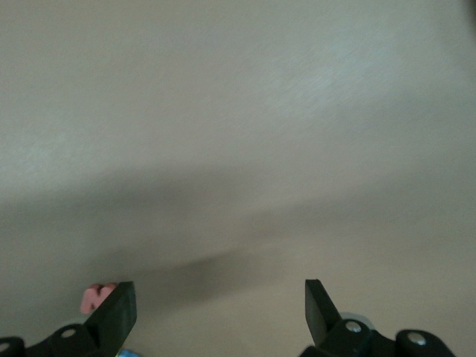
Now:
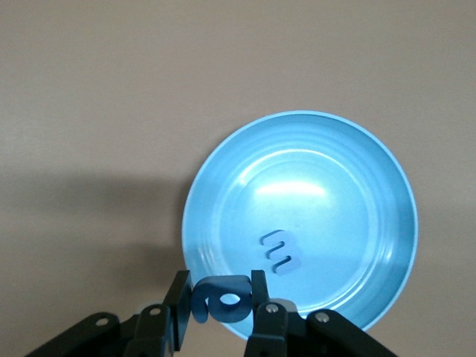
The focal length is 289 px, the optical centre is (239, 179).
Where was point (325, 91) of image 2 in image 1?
out of view
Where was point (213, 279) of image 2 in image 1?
moved
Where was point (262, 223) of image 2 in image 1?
out of view
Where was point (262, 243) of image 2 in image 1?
out of view
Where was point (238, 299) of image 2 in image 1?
moved
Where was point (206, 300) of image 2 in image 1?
moved
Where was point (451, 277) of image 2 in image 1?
out of view
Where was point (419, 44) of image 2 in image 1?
out of view
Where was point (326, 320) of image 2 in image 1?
on the gripper
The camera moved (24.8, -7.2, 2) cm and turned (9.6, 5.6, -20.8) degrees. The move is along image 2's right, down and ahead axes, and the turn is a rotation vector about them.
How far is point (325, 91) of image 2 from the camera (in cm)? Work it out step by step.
Same point in image 1: out of view, so can't triangulate
Depth ≈ 26.2 cm
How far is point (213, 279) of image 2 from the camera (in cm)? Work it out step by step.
Same point in image 1: it moved, so can't triangulate
Depth ≈ 14.1 cm
